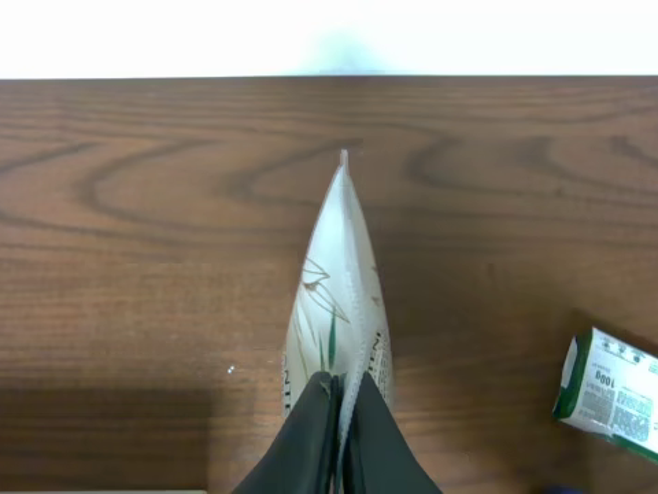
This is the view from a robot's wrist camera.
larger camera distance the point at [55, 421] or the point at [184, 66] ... point at [184, 66]
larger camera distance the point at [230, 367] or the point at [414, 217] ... point at [414, 217]
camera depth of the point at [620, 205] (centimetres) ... 32.4
